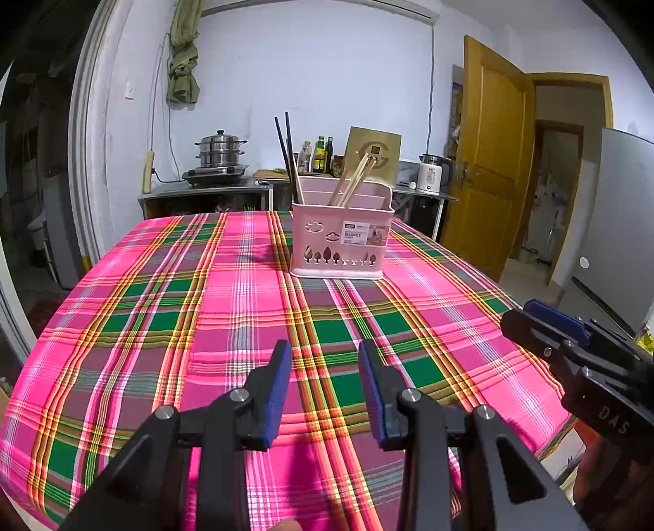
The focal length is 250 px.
[INFO] pixel x=458, y=356 distance to camera: 25 centimeters
[INFO] nearest pick (the steamer pot located at x=221, y=152, the pink utensil basket located at x=342, y=241): the pink utensil basket
[INFO] depth of pixel x=434, y=425: 6 centimeters
[INFO] depth reading for the yellow door located at x=495, y=162: 141 centimeters
